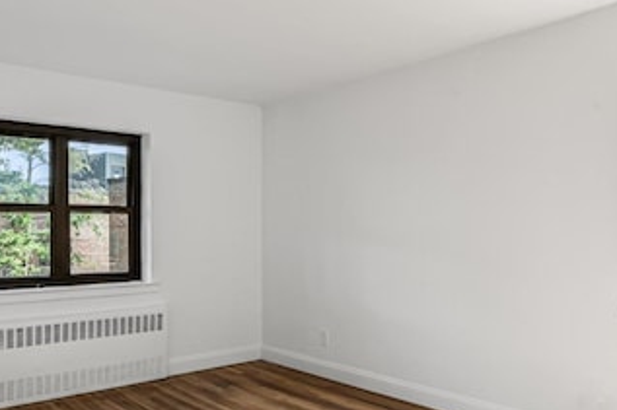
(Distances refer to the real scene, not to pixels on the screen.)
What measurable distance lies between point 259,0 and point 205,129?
8.25ft

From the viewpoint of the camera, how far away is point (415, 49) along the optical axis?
426 cm

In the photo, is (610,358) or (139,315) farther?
(139,315)

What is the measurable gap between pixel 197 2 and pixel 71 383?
319 cm

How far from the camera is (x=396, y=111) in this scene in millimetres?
4750

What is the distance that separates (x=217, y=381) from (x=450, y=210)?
2.53 metres

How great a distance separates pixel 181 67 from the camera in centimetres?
470

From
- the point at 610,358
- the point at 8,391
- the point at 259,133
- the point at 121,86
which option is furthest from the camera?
the point at 259,133

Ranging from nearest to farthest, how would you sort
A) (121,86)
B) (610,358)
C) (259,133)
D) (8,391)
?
(610,358) → (8,391) → (121,86) → (259,133)

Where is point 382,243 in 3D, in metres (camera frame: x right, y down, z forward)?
(0.60, 0.33, 4.79)

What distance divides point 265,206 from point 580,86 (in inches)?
131

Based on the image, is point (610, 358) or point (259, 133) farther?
point (259, 133)

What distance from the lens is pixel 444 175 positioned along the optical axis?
4.35 meters

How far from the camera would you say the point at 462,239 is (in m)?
4.20

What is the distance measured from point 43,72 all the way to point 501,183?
3624 millimetres

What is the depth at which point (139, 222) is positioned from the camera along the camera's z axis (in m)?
5.40

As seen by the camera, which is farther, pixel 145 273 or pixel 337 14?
pixel 145 273

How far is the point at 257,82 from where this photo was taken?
5187mm

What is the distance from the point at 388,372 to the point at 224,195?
2376mm

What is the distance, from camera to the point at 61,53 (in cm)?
433

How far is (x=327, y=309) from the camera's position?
5274mm

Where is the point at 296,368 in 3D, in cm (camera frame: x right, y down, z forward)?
(-11, 158, 556)

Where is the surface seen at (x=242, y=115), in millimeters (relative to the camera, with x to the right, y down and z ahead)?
(-672, -892, 6022)
